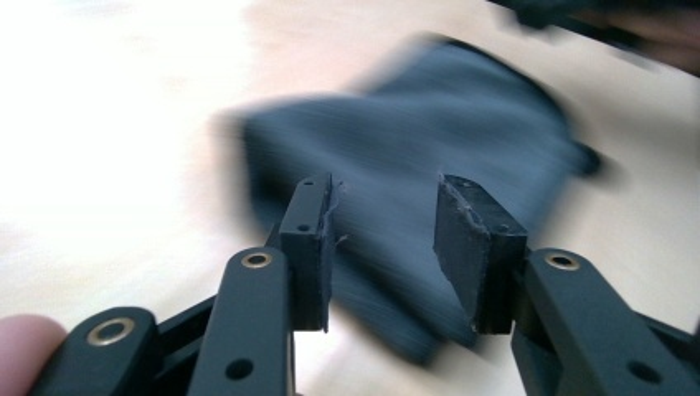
Which one is closer up, the spot at pixel (590, 271) or the blurred pouch near (413, 141)?
1. the spot at pixel (590, 271)
2. the blurred pouch near (413, 141)
Answer:
1
Which of the spot at pixel (132, 187) and the spot at pixel (580, 40) is at the greater distance from the camera?
1. the spot at pixel (132, 187)
2. the spot at pixel (580, 40)
Answer:
2
For this image, is the spot at pixel (136, 126) less than 30 centimetres away from the camera?
1. Yes
2. No
Answer:
1
How far away from the viewer does the spot at pixel (644, 261) sit?
1. 37.5 centimetres
2. 19.9 centimetres
Answer:
2
Distance from camera to the spot at pixel (83, 88): does it exceed 10 centimetres?
1. No
2. Yes
Answer:
2
Find the distance between the spot at pixel (464, 200) and the camera.
1. 9.2 centimetres
2. 3.3 centimetres
3. 5.5 centimetres
4. 2.0 centimetres
Answer:
1
how far is the blurred pouch near (413, 141) from the spot at pixel (136, 126) in real life
1. 37.8 centimetres
2. 25.1 centimetres
3. 56.9 centimetres
4. 16.7 centimetres
Answer:
4
